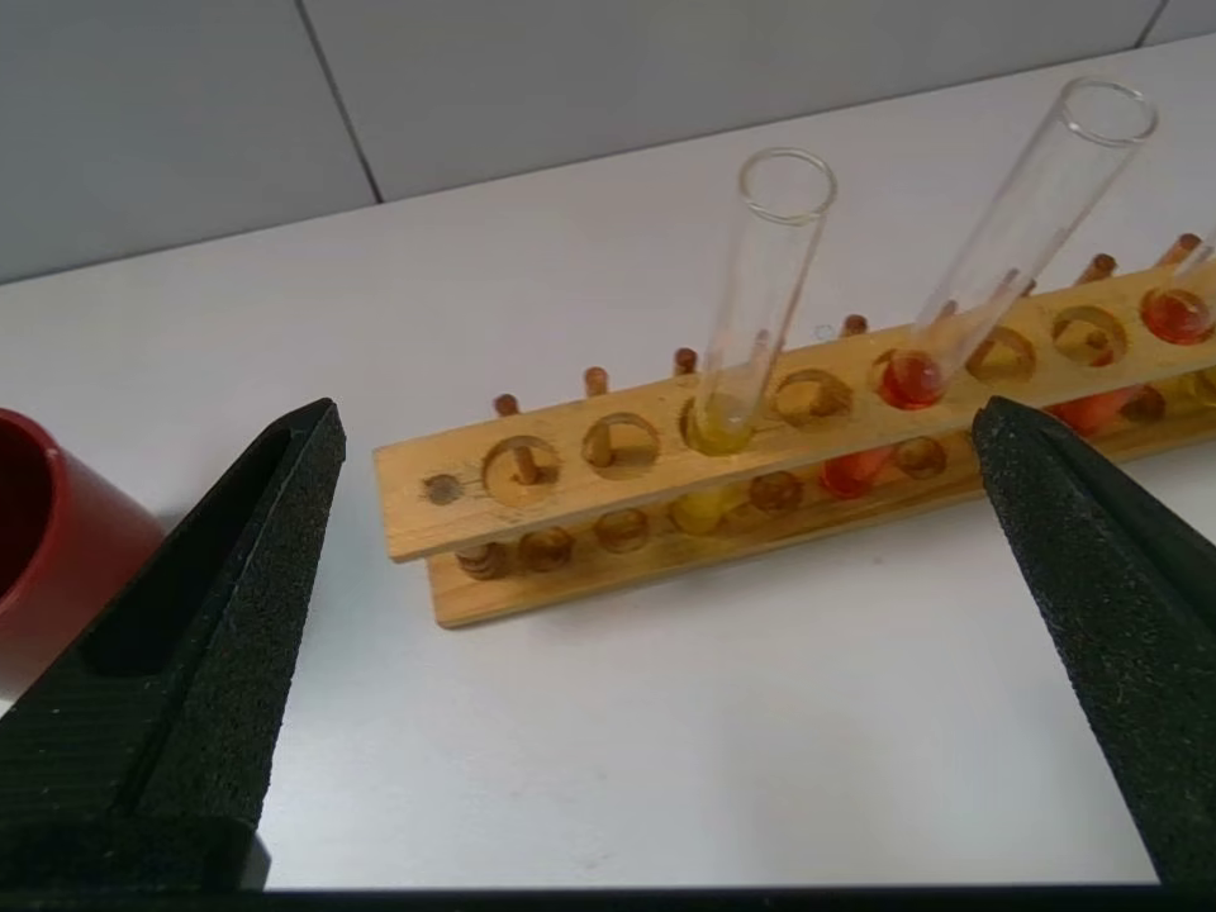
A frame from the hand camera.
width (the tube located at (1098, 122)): 0.7 inches
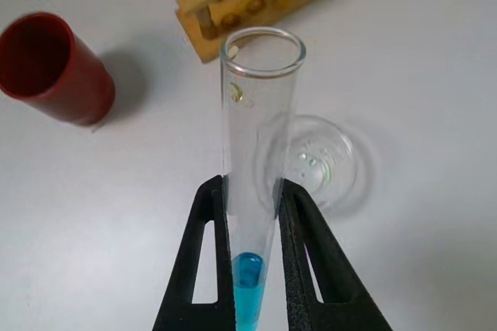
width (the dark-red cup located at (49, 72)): 2.9 inches
